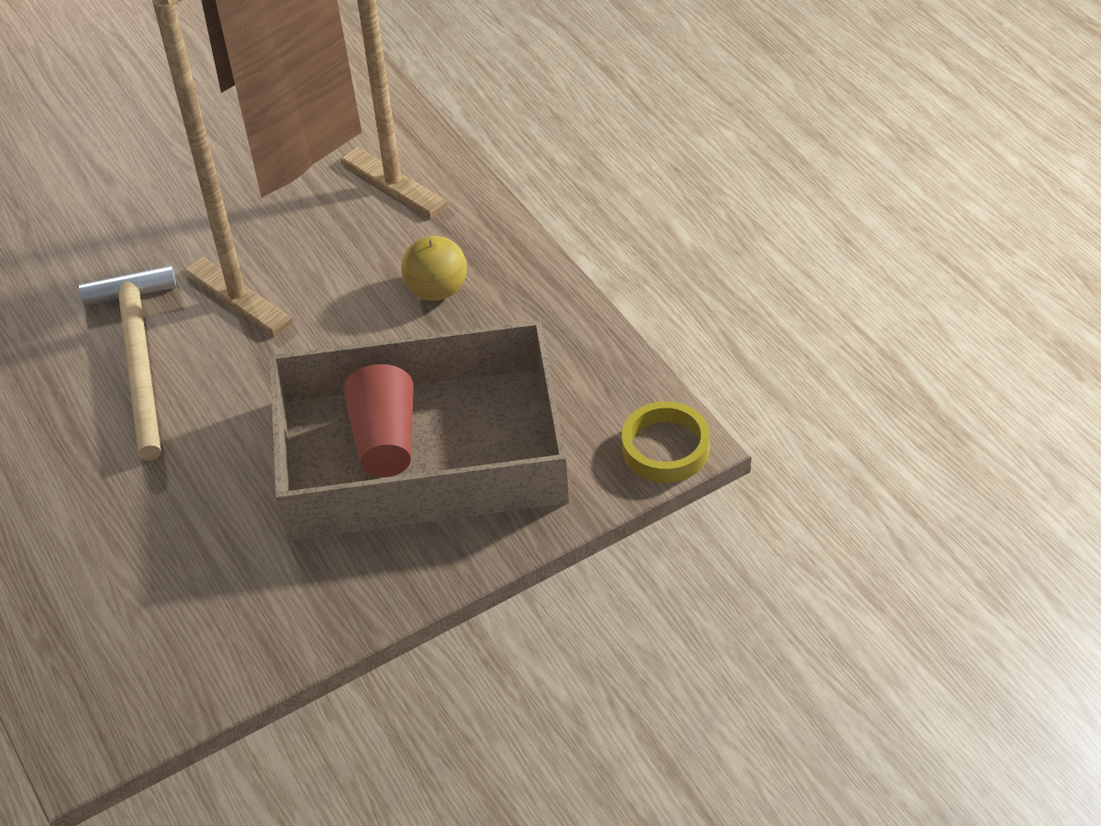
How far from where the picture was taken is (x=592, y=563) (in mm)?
2671

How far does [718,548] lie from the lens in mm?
2679

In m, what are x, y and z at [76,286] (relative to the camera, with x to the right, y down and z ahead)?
(-0.570, -0.152, 2.168)

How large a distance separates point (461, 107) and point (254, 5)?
4.881ft

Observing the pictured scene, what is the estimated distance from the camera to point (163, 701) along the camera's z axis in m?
1.780

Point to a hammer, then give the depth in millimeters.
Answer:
(135, 344), 2065 millimeters

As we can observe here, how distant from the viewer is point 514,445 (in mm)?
1970

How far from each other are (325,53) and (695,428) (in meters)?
0.586

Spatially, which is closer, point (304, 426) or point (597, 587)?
point (304, 426)

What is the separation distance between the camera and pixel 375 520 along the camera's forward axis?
1.897m

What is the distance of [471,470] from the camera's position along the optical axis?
1.857 meters

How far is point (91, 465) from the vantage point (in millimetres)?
1983

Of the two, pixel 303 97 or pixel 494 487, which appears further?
pixel 303 97

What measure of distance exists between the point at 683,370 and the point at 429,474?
1.119 m

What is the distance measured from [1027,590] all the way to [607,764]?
2.190 feet

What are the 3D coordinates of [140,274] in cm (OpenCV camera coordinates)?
(-48.6, -16.4, 213.8)

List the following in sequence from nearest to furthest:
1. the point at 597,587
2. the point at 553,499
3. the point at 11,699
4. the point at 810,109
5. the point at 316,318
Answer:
the point at 11,699
the point at 553,499
the point at 316,318
the point at 597,587
the point at 810,109

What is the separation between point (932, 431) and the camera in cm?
280.6
